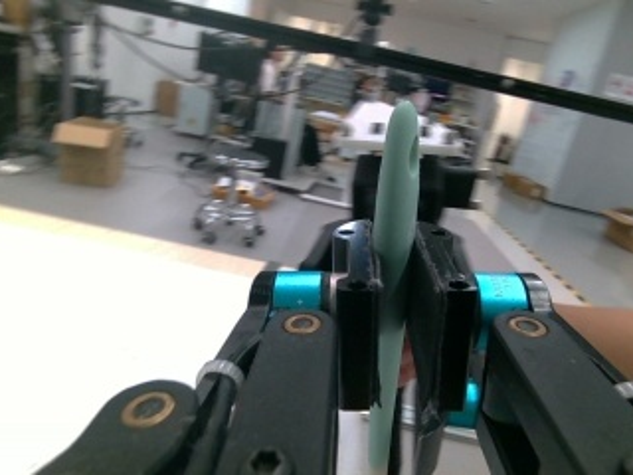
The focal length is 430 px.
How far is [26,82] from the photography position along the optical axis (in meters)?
3.091

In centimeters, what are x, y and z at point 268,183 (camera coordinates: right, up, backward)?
(-38.0, 43.5, -347.1)

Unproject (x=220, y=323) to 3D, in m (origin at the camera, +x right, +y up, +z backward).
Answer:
(-0.095, -0.086, -0.437)

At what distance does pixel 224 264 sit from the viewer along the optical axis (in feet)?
1.882

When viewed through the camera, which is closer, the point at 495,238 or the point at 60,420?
the point at 60,420

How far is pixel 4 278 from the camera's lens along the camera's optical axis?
1.459 ft

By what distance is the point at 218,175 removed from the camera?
345.5 cm

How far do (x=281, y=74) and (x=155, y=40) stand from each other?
1.168m

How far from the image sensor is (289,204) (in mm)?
3256

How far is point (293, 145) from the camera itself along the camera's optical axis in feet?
11.749

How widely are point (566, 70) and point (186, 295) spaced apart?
4.970 metres

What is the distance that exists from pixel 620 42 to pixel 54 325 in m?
5.130

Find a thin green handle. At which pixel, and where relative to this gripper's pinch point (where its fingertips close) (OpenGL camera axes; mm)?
[394, 258], offset (0, 3, 18)

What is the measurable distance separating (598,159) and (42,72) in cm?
518.0

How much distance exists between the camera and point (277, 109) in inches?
143.97

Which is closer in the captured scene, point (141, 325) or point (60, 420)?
point (60, 420)

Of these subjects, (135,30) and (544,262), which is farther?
(135,30)

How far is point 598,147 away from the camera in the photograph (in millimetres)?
4442
